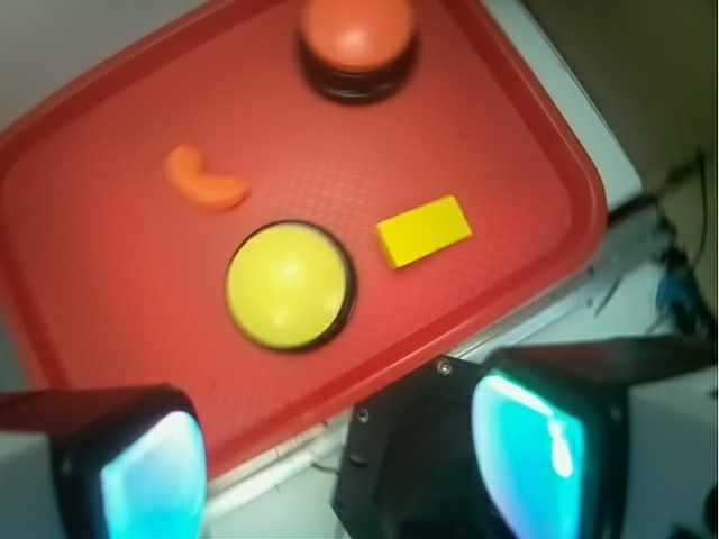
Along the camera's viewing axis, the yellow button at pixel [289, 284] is twenty-three centimetres out.
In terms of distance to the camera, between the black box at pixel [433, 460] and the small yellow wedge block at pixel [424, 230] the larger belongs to the small yellow wedge block.
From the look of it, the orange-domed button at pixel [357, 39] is twenty-four centimetres from the camera.
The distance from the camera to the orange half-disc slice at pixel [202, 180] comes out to twenty-six centimetres.
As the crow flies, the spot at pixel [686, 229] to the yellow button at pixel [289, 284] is twenty-eight centimetres.
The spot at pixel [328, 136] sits twenty-seven centimetres from the camera.
